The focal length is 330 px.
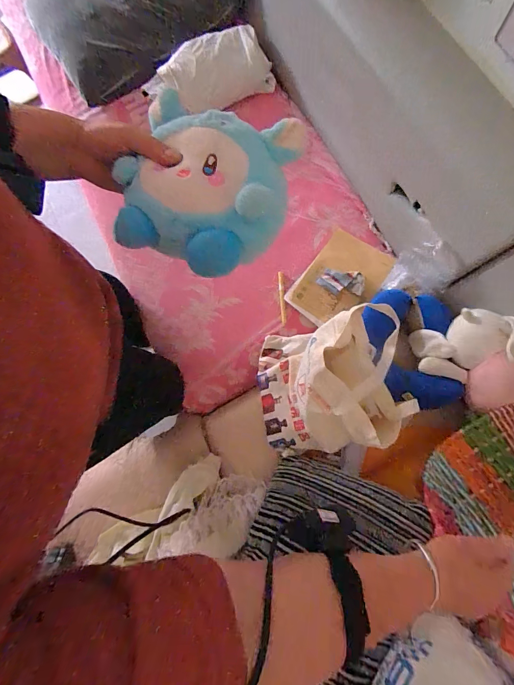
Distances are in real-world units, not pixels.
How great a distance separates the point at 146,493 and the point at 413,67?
4.062 ft

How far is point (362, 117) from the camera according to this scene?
3.294 ft

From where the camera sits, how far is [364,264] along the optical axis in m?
0.808

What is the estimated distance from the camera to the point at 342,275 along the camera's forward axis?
2.659 ft

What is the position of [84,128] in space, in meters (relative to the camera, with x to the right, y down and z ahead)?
(-0.174, -0.222, 0.338)

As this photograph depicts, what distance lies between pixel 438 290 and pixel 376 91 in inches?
26.29

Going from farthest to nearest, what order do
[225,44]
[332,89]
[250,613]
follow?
1. [332,89]
2. [225,44]
3. [250,613]

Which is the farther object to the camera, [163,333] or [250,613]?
[163,333]

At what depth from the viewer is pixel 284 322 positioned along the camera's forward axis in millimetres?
844

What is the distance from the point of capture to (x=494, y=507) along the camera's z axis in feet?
2.105

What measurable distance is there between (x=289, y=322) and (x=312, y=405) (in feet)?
0.866

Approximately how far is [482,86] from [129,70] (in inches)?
38.96

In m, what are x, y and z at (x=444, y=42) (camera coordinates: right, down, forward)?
(0.426, -0.685, 0.632)

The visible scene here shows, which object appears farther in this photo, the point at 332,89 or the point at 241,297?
the point at 332,89

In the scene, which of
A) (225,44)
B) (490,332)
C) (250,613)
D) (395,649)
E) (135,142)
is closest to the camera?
(250,613)

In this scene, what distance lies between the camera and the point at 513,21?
48.1 cm

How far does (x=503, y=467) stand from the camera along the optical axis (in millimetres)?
640

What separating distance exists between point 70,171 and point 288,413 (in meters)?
0.590

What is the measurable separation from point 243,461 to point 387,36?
45.14 inches

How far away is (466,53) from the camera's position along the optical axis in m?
0.600

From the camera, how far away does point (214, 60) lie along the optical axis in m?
0.879

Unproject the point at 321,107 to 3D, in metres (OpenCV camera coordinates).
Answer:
(0.233, -0.841, 1.067)

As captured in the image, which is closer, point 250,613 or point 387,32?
point 250,613
